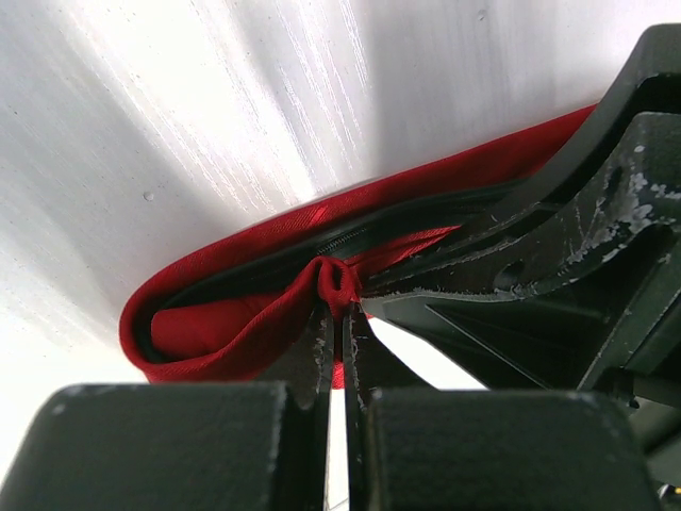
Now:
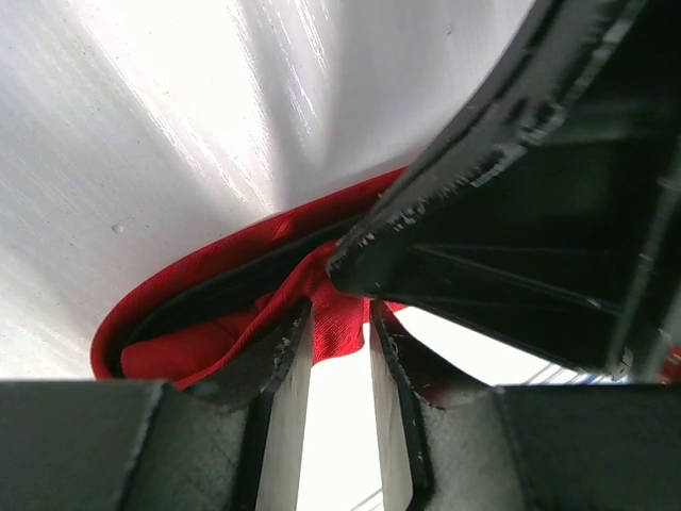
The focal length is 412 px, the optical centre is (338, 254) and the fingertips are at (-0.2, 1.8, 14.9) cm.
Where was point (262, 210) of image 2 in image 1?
[288, 197]
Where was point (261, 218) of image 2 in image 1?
[294, 206]
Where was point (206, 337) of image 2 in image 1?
[230, 313]
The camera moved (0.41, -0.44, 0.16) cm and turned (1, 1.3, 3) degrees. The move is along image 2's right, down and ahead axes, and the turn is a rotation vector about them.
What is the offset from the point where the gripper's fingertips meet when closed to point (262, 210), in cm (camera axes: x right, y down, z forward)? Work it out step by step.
Match in image 1: (288, 197)
Lens distortion: small
With the camera's turn undone = (288, 197) rotated by (-1, -1.3, -3) degrees = (276, 207)
Disparity in x = 276 − 262 = 14 px
Pixels from centre = 276 − 338 = -62 px
Depth = (focal length × move right − pixels from centre × move ahead) / disparity = (412 × 0.41 − (-62) × 0.16) / 14 = (168.92 − (-9.92)) / 14 = 178.84 / 14 = 12.8 cm
Right of the camera = (x − centre x) × depth / focal length = (262 − 338) × 12.8 / 412 = -2.4 cm
Down from the camera = (y − centre y) × depth / focal length = (210 − 254) × 12.8 / 412 = -1.4 cm
From the fingertips = (right, down, depth) − fingertips = (-2.4, -1.4, 12.8) − (-0.2, 1.8, 14.9) = (-2.2, -3.2, -2.1) cm
Between the fingers? no
